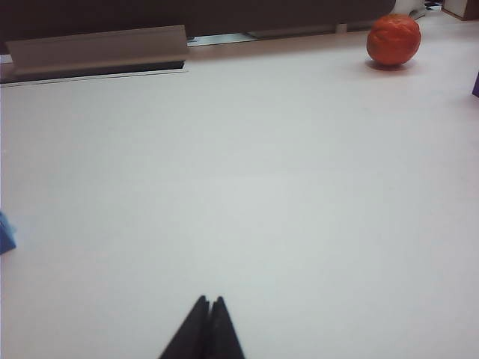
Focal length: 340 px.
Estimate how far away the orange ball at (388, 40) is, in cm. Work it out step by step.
Real span ≈ 7.6 cm
Edges: (367, 40), (420, 40)
Apparent span = 420 − 367 = 53 px
Distance from the camera = focal length × real span / apparent span = 340 × 7.6 / 53 = 48.8 cm
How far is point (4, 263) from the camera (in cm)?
28.0
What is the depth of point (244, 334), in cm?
21.5
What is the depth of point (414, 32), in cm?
49.6
